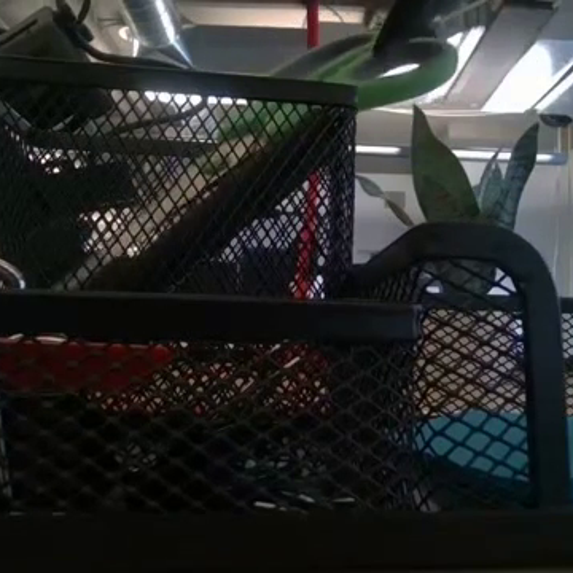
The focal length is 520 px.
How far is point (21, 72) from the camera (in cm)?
33.1
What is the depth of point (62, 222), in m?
0.306
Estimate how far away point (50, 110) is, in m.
0.348
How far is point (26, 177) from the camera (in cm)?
35.9
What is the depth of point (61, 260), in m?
0.307
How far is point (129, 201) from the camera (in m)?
0.387
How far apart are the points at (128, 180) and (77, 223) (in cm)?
8.8
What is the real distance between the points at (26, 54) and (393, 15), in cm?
25.8
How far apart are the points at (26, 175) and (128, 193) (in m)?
0.067
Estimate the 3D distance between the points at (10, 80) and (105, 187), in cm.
8.7
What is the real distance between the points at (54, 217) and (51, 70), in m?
0.102
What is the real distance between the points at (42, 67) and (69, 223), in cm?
10.9
